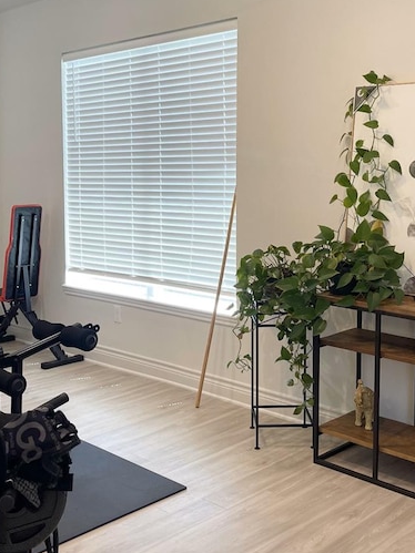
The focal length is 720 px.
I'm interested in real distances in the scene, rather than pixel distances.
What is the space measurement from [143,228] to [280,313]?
169 centimetres

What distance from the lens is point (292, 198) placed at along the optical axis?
379 centimetres

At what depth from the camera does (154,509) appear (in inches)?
117

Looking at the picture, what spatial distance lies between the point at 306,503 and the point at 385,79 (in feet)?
6.19

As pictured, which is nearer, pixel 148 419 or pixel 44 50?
pixel 148 419

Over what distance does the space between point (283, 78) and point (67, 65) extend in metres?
2.10

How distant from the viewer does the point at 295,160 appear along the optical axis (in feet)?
12.3

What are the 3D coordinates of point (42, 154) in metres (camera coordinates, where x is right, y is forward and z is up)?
(-1.26, 5.50, 0.94)

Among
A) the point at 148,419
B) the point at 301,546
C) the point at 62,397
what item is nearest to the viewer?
the point at 62,397

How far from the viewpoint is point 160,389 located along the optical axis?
4488mm

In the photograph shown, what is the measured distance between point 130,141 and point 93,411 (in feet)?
5.92

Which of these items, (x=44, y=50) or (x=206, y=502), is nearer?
(x=206, y=502)

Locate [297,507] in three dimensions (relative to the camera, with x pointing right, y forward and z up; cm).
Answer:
(36, 292, -90)

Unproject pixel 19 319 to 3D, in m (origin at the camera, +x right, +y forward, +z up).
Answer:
(-1.50, 5.84, -0.34)

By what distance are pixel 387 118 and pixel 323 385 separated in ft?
4.56

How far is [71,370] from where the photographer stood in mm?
4953

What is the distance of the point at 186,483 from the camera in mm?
3168

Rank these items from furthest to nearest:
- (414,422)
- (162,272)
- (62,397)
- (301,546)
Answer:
1. (162,272)
2. (414,422)
3. (301,546)
4. (62,397)

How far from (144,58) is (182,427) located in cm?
235

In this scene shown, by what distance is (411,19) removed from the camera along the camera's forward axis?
10.5 feet

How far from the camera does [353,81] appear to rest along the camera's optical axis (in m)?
3.45

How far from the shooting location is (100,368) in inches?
196

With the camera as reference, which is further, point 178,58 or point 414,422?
point 178,58
